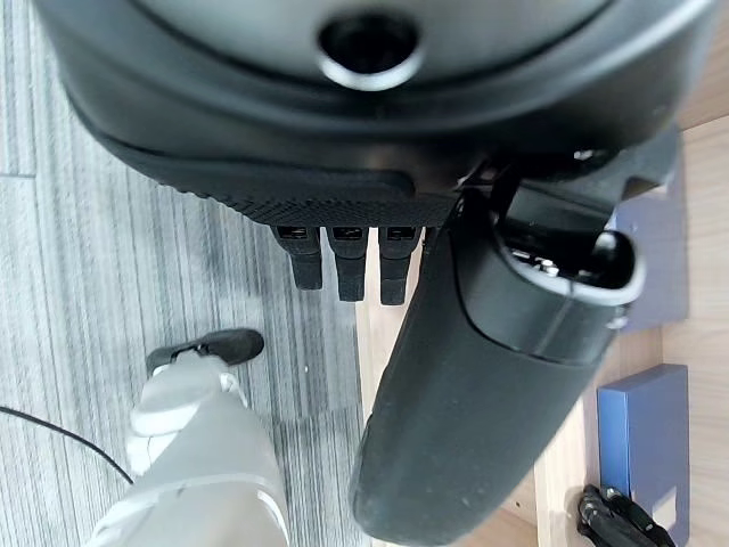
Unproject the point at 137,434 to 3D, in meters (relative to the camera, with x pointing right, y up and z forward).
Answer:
(-0.240, -0.145, 0.341)

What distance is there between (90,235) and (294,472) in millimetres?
569

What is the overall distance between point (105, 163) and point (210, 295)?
268 millimetres

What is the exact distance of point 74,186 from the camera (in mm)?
548

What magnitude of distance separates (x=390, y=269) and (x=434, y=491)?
10.5cm

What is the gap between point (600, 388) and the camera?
48.9cm

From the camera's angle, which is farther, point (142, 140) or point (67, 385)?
point (67, 385)

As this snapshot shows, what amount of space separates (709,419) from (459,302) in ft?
2.45

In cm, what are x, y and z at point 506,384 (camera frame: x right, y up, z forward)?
(2.2, -1.7, 6.2)

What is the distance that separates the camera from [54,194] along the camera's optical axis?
53.6 cm

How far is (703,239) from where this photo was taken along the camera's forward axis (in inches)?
21.92

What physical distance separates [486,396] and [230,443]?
24.6 centimetres

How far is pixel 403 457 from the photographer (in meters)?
0.07

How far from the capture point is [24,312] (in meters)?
0.52

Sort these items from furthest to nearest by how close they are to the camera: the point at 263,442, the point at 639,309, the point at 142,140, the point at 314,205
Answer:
the point at 639,309 → the point at 263,442 → the point at 314,205 → the point at 142,140

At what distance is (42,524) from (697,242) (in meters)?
1.14

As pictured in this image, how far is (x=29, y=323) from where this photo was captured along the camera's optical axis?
1.712 feet

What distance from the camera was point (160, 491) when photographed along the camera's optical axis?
19.6 centimetres

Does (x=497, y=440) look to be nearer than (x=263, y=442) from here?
Yes

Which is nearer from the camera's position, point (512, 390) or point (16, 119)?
point (512, 390)

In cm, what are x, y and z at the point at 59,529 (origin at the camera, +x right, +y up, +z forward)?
(-51.1, -38.4, 53.8)

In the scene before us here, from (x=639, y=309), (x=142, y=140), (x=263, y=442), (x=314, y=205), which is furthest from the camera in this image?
(x=639, y=309)

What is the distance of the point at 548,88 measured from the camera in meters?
0.04
